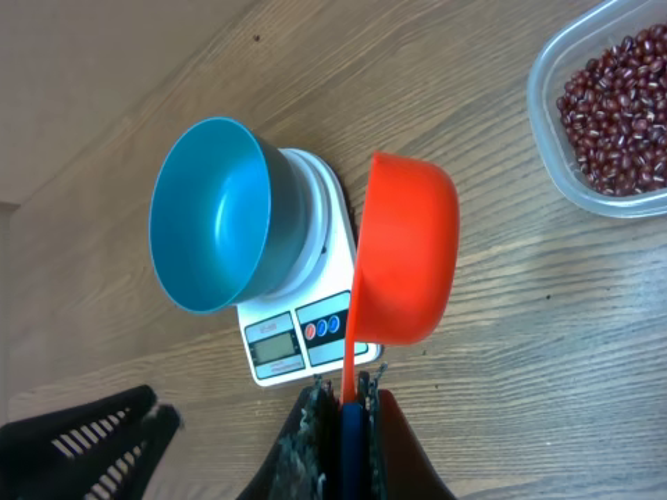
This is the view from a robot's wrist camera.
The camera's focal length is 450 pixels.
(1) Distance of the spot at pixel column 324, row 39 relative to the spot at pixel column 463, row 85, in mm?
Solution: 173 mm
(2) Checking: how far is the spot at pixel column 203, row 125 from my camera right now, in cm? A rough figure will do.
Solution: 40 cm
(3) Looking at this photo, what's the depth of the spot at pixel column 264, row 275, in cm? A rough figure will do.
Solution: 36 cm
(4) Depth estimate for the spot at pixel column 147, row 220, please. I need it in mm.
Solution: 641 mm
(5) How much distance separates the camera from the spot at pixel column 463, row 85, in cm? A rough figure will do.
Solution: 36 cm
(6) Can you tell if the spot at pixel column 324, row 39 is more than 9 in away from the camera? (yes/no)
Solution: yes
